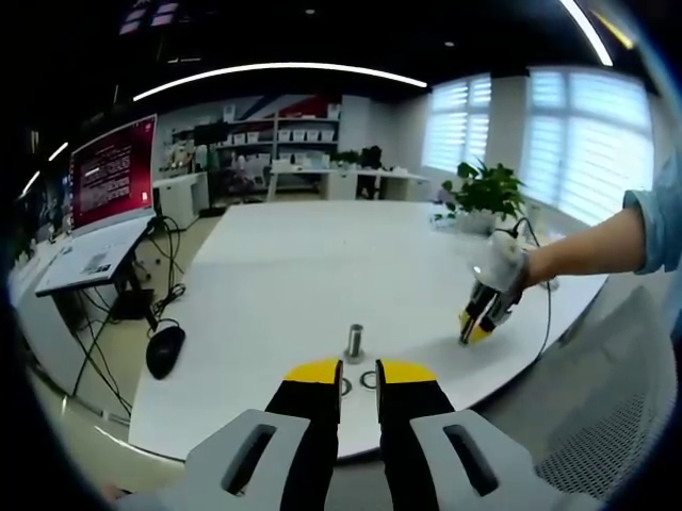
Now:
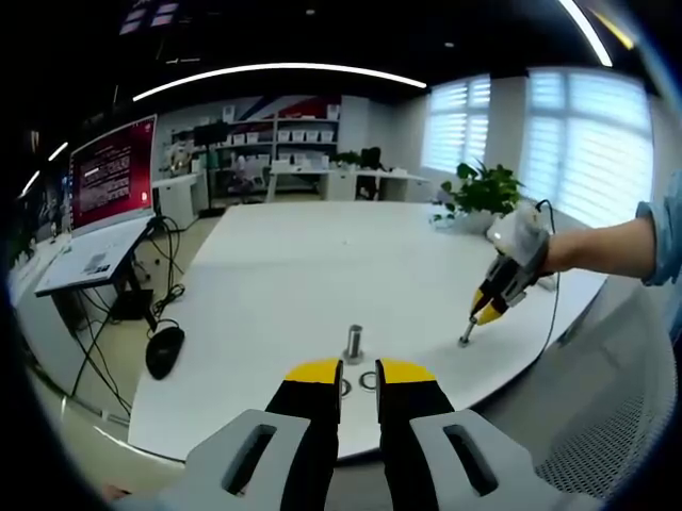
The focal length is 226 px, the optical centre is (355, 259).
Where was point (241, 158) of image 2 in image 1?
[241, 157]
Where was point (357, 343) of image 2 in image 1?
[358, 342]
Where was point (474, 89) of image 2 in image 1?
[475, 89]
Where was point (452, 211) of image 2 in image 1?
[453, 210]
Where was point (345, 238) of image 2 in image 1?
[346, 238]
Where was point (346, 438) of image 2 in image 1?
[346, 437]
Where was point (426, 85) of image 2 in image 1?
[427, 85]
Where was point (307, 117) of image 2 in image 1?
[307, 117]
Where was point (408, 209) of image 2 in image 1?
[409, 208]
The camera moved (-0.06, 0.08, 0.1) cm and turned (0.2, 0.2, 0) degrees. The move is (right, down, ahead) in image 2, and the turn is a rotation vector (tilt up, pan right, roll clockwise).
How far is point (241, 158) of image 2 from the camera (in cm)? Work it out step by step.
In image 1: (241, 157)
Lens distortion: too large to triangulate
Depth ≈ 391.6 cm
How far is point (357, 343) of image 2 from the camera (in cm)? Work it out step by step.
In image 1: (358, 342)
Lens distortion: small
Without the rotation = (358, 342) rotated by (-0.2, -0.2, 0) degrees = (357, 343)
Disparity in x = 357 - 357 = 0 px, too small to triangulate
Depth ≈ 31.8 cm
